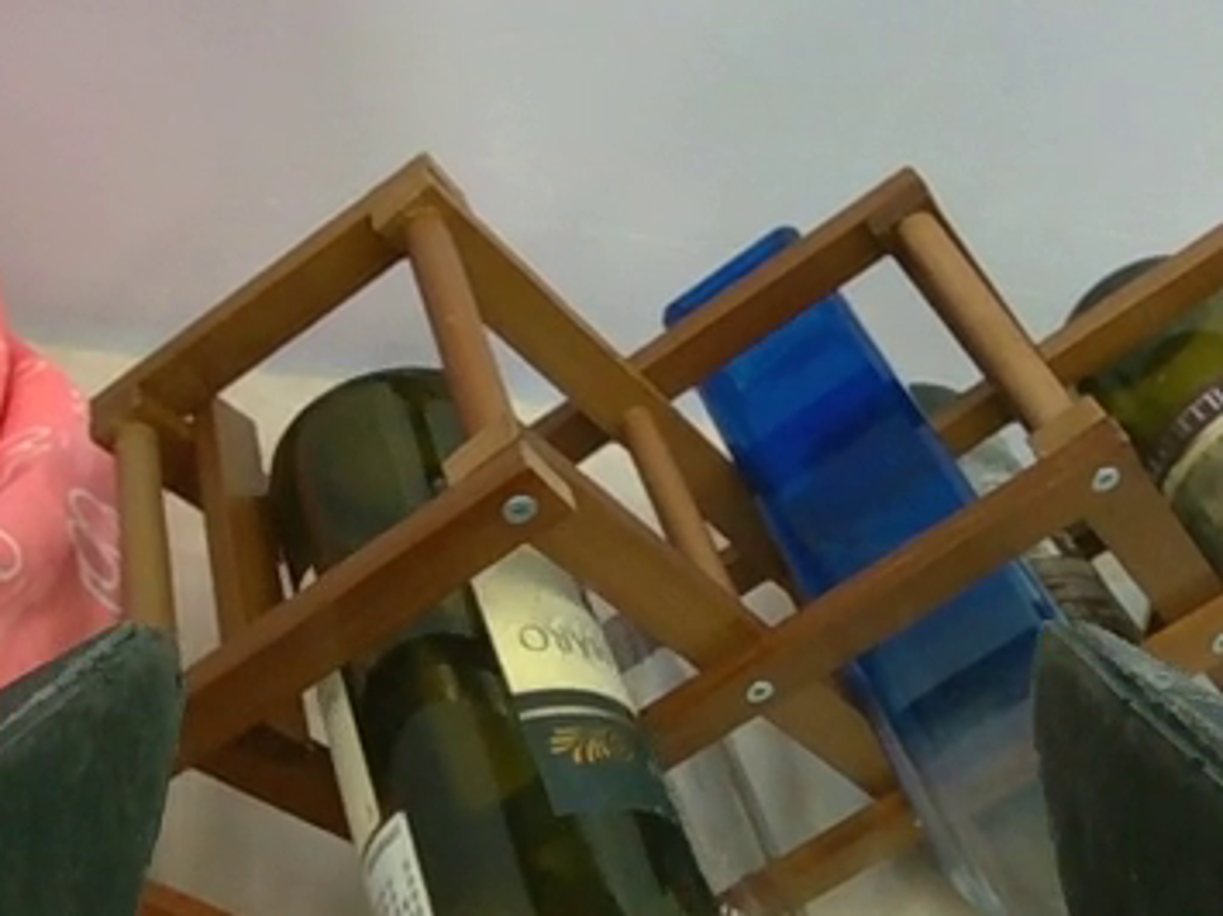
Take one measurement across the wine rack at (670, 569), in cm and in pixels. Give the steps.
Real size ≈ 21.0 cm
Edge pixels: (837, 881), (851, 203)
Size in the image = √((851 − 837)² + (881 − 203)²) = 678 px
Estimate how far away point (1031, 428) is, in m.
0.392
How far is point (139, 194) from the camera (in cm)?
67.5
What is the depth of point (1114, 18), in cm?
63.9
